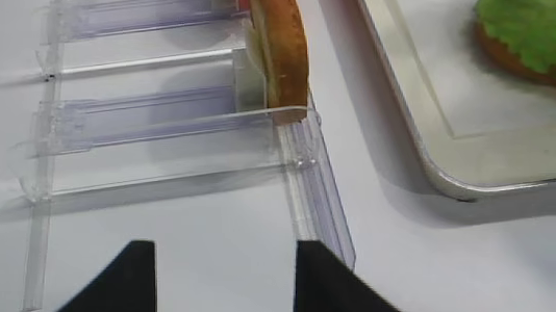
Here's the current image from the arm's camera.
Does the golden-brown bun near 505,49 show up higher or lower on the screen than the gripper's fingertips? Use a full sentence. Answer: The golden-brown bun near 505,49 is higher in the picture.
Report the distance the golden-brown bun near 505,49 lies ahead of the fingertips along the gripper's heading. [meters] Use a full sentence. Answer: Moving straight along its axis, the tool tip reaches the level of the golden-brown bun near 505,49 after 0.211 meters.
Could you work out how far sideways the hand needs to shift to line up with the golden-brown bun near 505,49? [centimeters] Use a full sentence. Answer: The left/right displacement of the golden-brown bun near 505,49 relative to the tool tip is 17.2 centimeters right.
